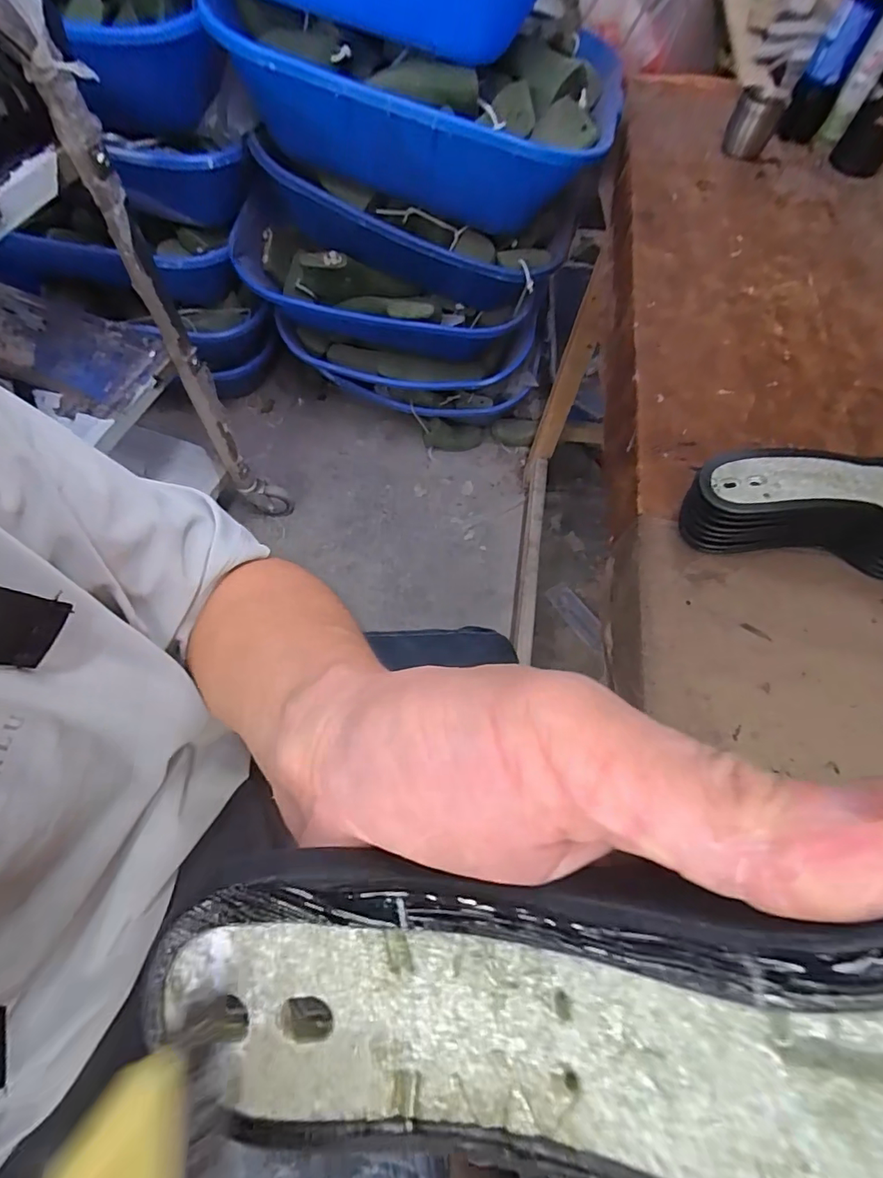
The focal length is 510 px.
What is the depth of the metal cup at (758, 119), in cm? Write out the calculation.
Edge pixels: (765, 89), (733, 159)
True size ≈ 10.1 cm
Size in the image = √((765 − 733)² + (159 − 89)²) = 77 px
Depth = focal length × true size / size in the image = 510 × 10.1 / 77 = 66.9 cm
